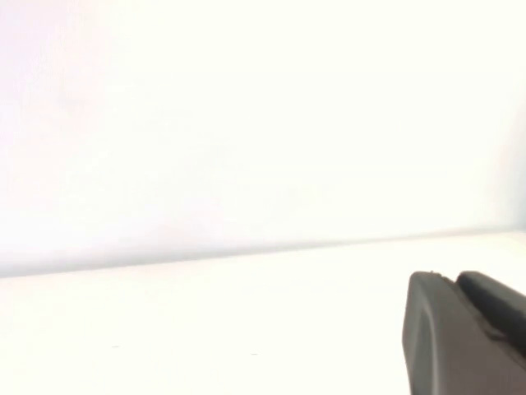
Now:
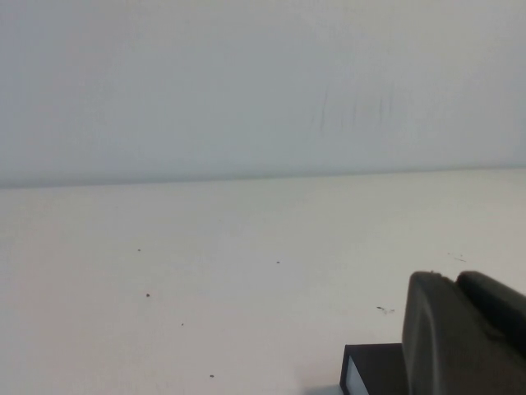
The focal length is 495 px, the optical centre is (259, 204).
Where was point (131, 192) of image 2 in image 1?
[119, 277]
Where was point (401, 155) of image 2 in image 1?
[381, 230]
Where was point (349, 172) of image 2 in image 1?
[332, 248]
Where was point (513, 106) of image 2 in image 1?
[484, 181]
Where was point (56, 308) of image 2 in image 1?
out of view
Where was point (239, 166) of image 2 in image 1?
[225, 246]
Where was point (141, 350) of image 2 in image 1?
out of view
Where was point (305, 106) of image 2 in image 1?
[287, 188]
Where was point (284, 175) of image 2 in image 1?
[269, 253]
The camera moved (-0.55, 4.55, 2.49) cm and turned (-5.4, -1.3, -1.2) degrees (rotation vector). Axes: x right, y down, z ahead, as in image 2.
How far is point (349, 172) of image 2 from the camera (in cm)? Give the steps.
Same point in image 1: (332, 248)
Lens distortion: small
With the camera's turn undone = (332, 248) rotated by (5.4, 1.3, 1.2) degrees = (343, 203)
Parallax in y = 203 - 172 = 31 px
Pixels from centre = 203 - 204 = -1 px
Depth = (focal length * move down - pixels from centre * move ahead) / parallax = (495 * 4.55 - (-1) * 2.49) / 31 = (2252.25 - (-2.49)) / 31 = 2254.74 / 31 = 72.7 cm
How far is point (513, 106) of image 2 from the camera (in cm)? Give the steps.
Same point in image 1: (484, 181)
Lens distortion: small
With the camera's turn undone = (484, 181) rotated by (5.4, 1.3, 1.2) degrees = (501, 138)
Parallax in y = 138 - 106 = 32 px
Pixels from centre = 138 - 204 = -66 px
Depth = (focal length * move down - pixels from centre * move ahead) / parallax = (495 * 4.55 - (-66) * 2.49) / 32 = (2252.25 - (-164.34)) / 32 = 2416.59 / 32 = 75.5 cm
